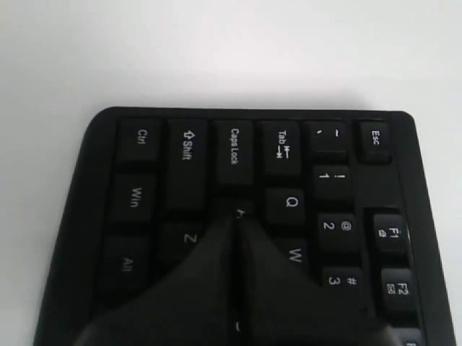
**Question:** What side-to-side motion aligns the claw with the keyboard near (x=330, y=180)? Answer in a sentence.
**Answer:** Relative to the jaws, the side-to-side position of the keyboard is 3.8 cm to the right.

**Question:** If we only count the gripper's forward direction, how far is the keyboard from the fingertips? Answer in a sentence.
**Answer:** The forward offset of the keyboard from the gripper's fingertips along the approach axis is 2.5 cm.

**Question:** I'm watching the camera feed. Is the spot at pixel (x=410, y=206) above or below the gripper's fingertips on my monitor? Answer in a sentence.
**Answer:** In the photo, the spot at pixel (x=410, y=206) is above the gripper's fingertips.

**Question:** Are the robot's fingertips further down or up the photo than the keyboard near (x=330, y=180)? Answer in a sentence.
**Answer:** The robot's fingertips are further down in the photo.

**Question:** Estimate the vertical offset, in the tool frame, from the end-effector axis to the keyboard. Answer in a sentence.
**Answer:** In the gripper's frame, the keyboard's up/down displacement from the approach line is 1.7 cm up.

